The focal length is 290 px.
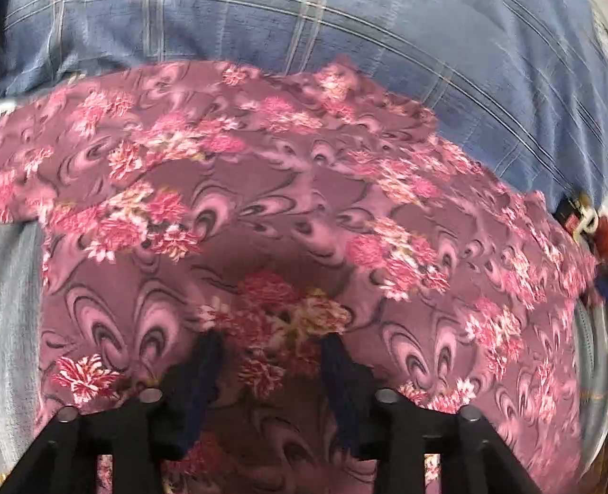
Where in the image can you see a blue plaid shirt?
(331, 26)

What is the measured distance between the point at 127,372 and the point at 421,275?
159mm

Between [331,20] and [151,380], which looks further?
[331,20]

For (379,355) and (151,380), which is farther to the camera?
(379,355)

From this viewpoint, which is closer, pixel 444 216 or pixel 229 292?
pixel 229 292

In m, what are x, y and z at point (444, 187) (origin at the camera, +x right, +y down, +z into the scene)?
(0.122, -0.052, 0.228)

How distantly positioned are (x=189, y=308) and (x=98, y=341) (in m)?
0.042

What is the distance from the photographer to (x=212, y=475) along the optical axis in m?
0.080

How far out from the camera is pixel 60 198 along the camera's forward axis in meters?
0.117

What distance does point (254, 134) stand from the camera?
0.603 feet

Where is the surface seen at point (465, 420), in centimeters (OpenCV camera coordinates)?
(4.7, 4.7, 6.2)

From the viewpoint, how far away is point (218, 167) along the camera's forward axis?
15.8 cm

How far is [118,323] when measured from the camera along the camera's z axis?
99 millimetres

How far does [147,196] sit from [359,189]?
0.416 feet

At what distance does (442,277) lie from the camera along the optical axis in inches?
6.59

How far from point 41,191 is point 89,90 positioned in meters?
0.118

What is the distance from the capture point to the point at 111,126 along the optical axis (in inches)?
6.14

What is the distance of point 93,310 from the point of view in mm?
97
